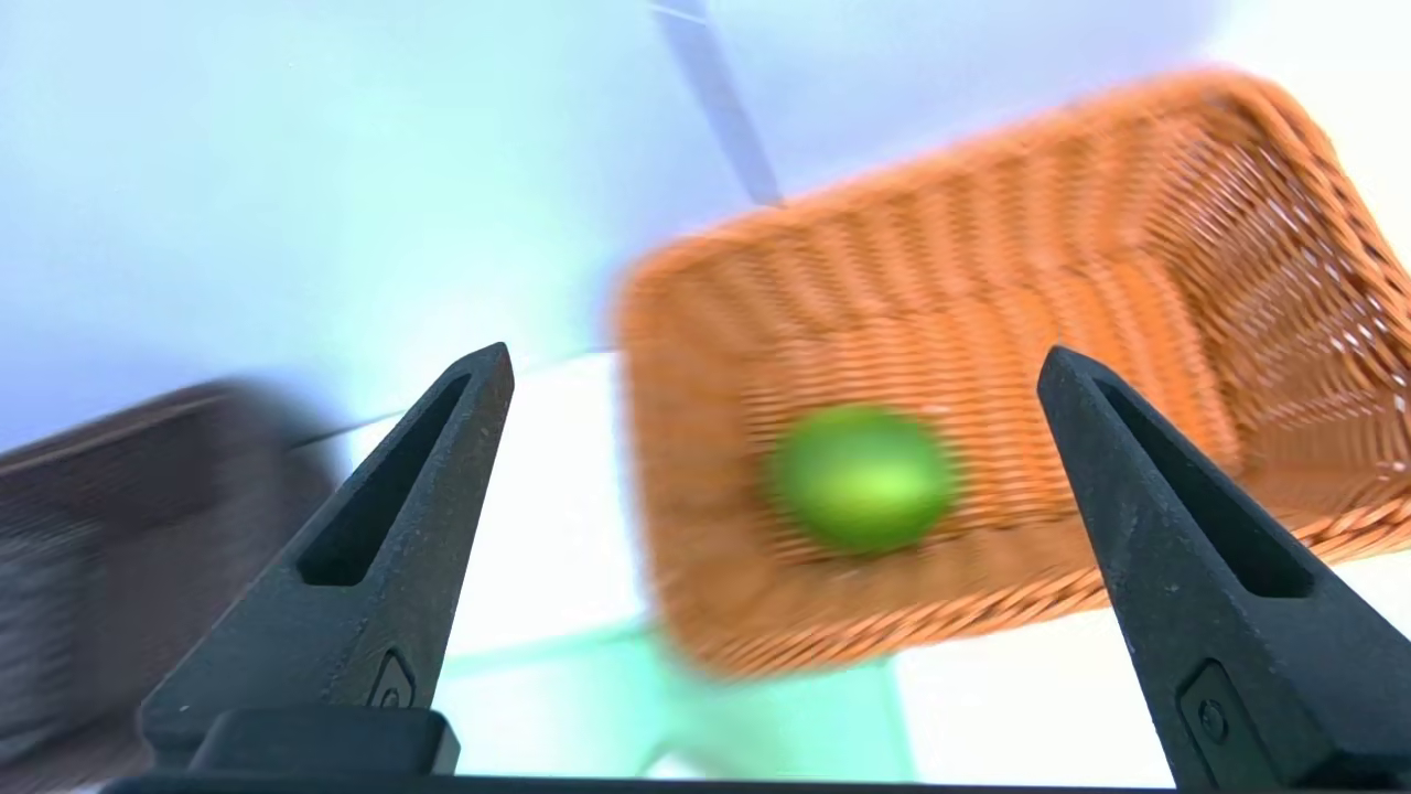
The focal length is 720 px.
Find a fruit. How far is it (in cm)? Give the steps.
Position in the image: (860, 476)
Opposite edges: (765, 480), (960, 480)
Size in the image = 960 − 765 = 195 px
True size ≈ 8.5 cm
Distance from the camera = focal length × true size ÷ size in the image = 720 × 8.5 ÷ 195 = 31.4 cm
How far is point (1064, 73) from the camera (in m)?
0.297
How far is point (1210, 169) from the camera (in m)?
0.309
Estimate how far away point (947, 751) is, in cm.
33.0
